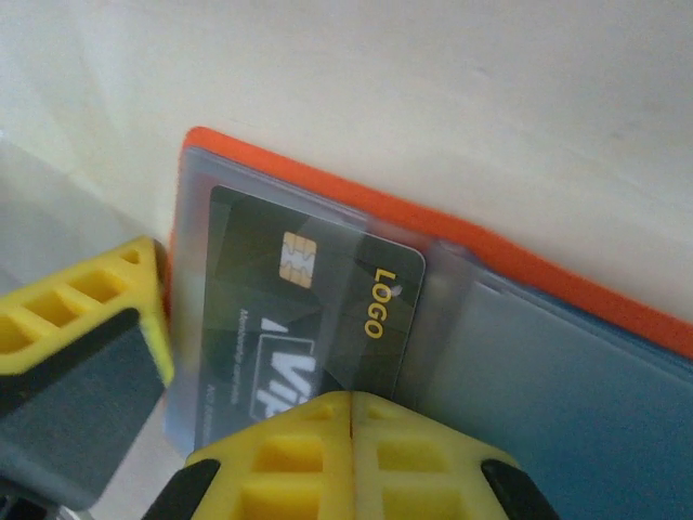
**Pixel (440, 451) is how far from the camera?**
2.7 inches

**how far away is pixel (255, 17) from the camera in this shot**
3.6 inches

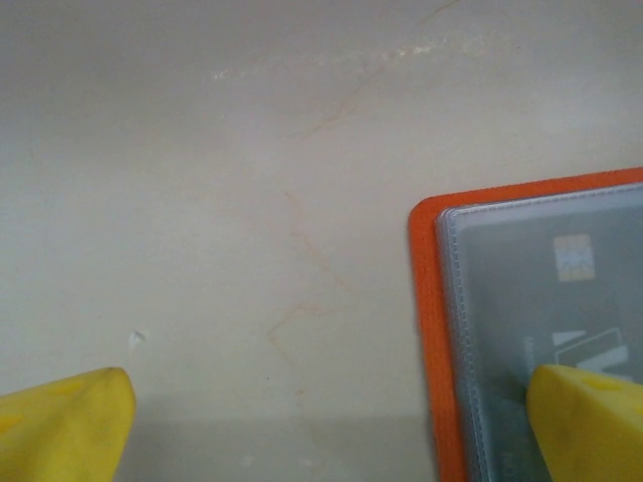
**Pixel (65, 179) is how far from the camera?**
4.6 inches

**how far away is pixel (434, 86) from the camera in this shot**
4.3 inches

